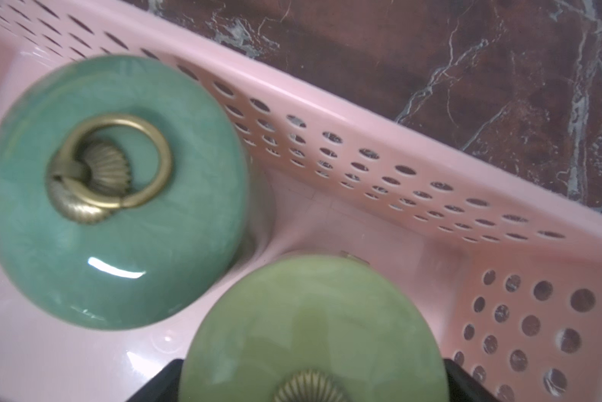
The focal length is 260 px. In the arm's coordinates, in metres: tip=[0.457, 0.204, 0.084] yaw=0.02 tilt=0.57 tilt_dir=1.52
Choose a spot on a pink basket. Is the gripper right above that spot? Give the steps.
Pink basket: at (538, 287)
Where the gripper would land: (311, 372)
Error right in the image ≈ 0.100 m
Error up in the image ≈ 0.028 m
Image right, in the arm's axes = (cos(yaw), sin(yaw)) = (cos(0.02), sin(0.02)) = (1.000, 0.020)
Image up, in the arm's axes = (-sin(yaw), cos(yaw)) = (-0.020, 1.000)
Move = error right · image right + error up · image up = 0.100 · (1.000, 0.020) + 0.028 · (-0.020, 1.000) = (0.099, 0.030) m
New position = tip + move = (0.457, 0.204) + (0.099, 0.030) = (0.556, 0.234) m
Length of the move = √(0.099² + 0.030²) = 0.103 m
Lined up (within 0.02 m)? 0.103 ≥ 0.02, so no
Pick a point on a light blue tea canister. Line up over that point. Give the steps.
Light blue tea canister: at (117, 175)
Where the gripper would land: (311, 372)
Error right in the image ≈ -0.052 m
Error up in the image ≈ 0.059 m
Image right, in the arm's axes = (cos(yaw), sin(yaw)) = (cos(0.02), sin(0.02)) = (1.000, 0.020)
Image up, in the arm's axes = (-sin(yaw), cos(yaw)) = (-0.020, 1.000)
Move = error right · image right + error up · image up = -0.052 · (1.000, 0.020) + 0.059 · (-0.020, 1.000) = (-0.053, 0.058) m
New position = tip + move = (0.457, 0.204) + (-0.053, 0.058) = (0.404, 0.262) m
Length of the move = √((-0.053)² + 0.058²) = 0.079 m
Lined up before the move (within 0.02 m)? 0.079 ≥ 0.02, so no
